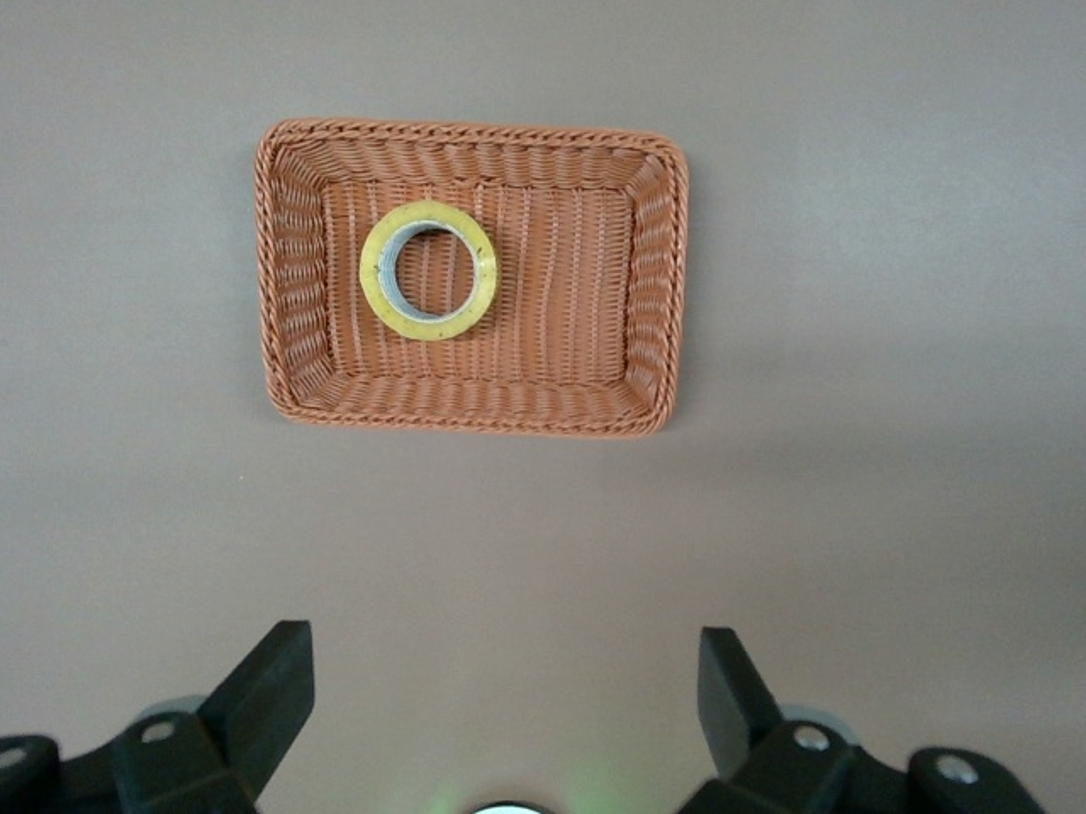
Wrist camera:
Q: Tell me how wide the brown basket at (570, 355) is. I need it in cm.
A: 24.2 cm
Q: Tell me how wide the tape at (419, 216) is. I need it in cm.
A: 11.2 cm
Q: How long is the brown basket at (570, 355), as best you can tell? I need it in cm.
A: 34.3 cm
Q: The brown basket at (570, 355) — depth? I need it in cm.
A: 60.1 cm
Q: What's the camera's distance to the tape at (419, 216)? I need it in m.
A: 0.527 m
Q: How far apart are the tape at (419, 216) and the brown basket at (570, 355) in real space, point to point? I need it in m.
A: 0.179 m
